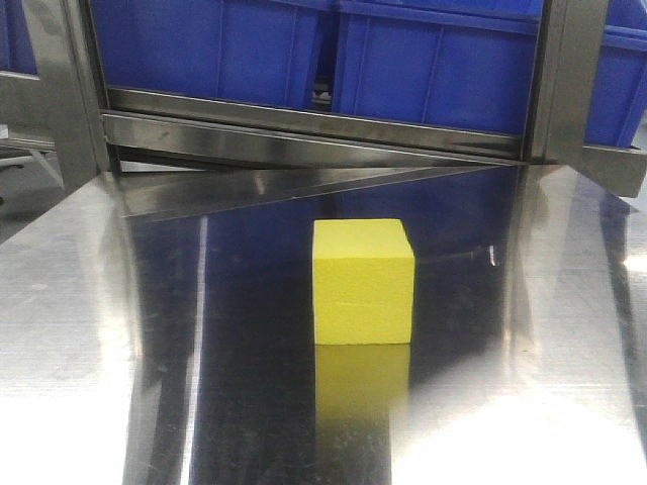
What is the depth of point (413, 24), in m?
0.675
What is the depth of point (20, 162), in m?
2.447
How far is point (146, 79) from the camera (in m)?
0.733
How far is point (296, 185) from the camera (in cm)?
69.0
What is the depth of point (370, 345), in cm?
30.7
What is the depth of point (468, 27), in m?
0.670
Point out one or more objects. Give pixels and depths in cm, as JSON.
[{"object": "stainless steel shelf rack", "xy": [76, 149], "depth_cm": 65.8}]
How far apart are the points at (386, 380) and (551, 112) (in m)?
0.487
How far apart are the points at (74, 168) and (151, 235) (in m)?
0.191
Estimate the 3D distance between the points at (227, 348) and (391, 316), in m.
0.104
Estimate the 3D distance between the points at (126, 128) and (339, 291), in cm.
48.8
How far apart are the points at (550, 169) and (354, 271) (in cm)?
49.0
